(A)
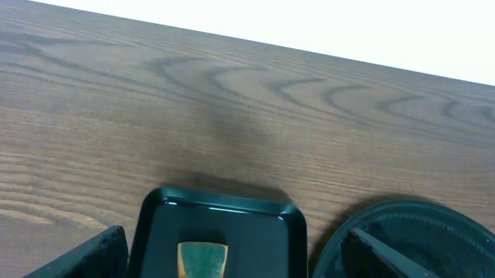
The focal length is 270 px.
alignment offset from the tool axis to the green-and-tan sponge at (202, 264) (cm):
left: 3 / down: 16
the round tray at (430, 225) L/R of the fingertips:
right
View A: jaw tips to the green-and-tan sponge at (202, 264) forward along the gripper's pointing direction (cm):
12
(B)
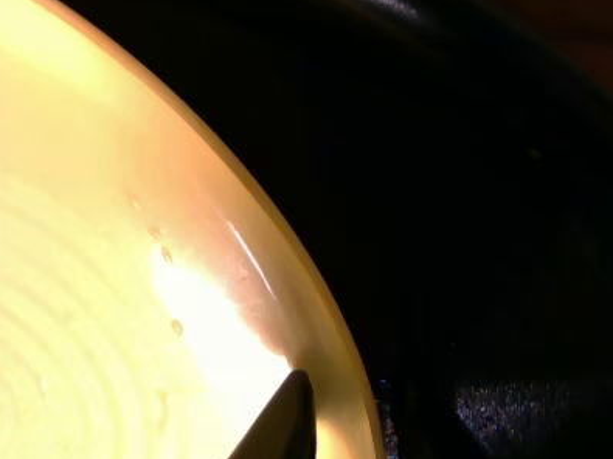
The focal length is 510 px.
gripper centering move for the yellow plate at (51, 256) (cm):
left: 6 / up: 2
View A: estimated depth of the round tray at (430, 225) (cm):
37
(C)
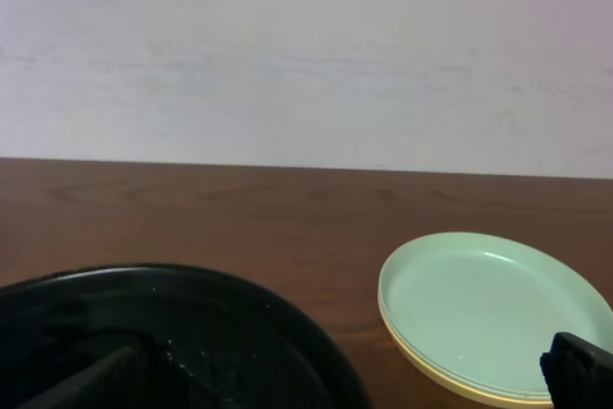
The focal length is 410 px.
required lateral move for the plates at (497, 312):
right
